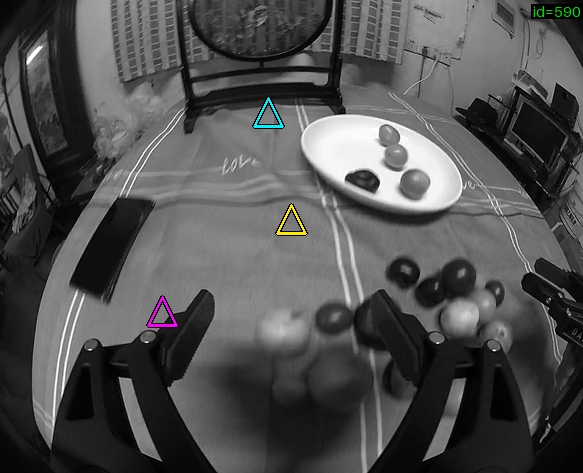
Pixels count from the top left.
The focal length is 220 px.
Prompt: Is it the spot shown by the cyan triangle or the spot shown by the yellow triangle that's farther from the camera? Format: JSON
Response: {"estimate": "spot shown by the cyan triangle"}

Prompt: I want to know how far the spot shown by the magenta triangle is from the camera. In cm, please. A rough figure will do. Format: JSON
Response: {"estimate_cm": 18}

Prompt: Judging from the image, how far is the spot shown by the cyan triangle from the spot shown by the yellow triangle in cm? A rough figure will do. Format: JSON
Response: {"estimate_cm": 32}

